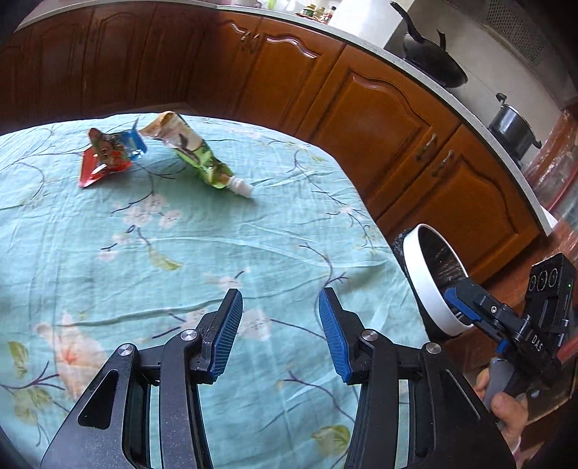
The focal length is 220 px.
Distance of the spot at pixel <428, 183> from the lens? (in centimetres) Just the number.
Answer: 55.5
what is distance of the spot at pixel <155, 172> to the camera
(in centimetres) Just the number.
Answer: 19.9
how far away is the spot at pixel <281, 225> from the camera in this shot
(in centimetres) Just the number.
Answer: 22.4
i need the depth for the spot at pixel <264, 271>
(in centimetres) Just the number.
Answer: 18.4
